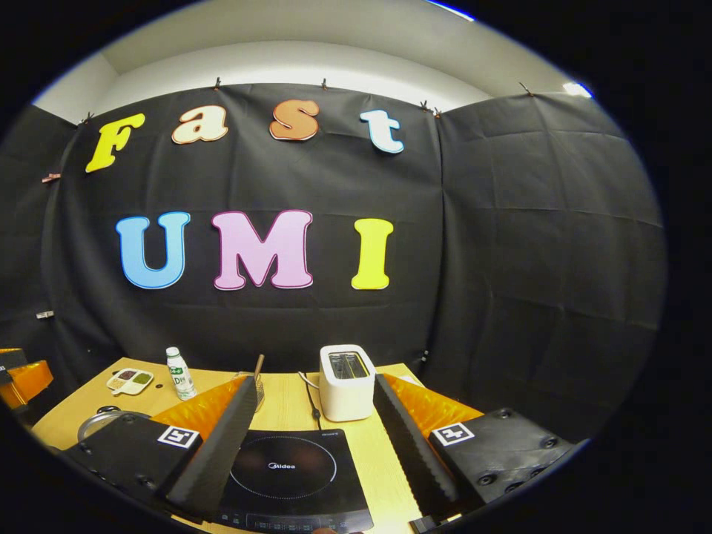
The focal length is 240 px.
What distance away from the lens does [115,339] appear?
1.777 feet

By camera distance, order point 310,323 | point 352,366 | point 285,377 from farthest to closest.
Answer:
point 310,323
point 285,377
point 352,366

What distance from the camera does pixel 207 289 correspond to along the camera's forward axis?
76.5 cm

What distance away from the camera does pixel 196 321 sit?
0.750 metres

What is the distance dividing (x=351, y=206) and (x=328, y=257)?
0.260m

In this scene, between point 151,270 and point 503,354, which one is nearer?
point 151,270

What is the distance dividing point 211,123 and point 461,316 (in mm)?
1490

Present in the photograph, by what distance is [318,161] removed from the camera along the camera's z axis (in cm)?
89.7

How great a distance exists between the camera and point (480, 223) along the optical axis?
3.263 ft

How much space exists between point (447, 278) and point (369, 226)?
1.591ft

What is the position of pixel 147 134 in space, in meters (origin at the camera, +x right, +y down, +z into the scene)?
(-0.864, -0.690, 0.580)

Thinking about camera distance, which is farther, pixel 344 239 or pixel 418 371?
pixel 418 371

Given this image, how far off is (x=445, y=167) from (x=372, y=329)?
3.341 feet

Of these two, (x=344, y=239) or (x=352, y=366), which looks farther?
(x=344, y=239)

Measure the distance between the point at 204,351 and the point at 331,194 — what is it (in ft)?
2.942

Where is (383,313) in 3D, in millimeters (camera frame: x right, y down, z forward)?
(127, 231, 1040)

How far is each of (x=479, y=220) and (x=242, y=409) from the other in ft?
3.786

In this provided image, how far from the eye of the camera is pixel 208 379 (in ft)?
2.056

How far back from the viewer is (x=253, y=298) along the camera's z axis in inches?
32.91

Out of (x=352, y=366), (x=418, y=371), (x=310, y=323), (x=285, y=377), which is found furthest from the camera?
(x=418, y=371)

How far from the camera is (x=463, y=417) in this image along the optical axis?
81mm

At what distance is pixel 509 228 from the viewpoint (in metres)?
0.877

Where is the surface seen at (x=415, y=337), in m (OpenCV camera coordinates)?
(0.307, 0.387, 1.120)
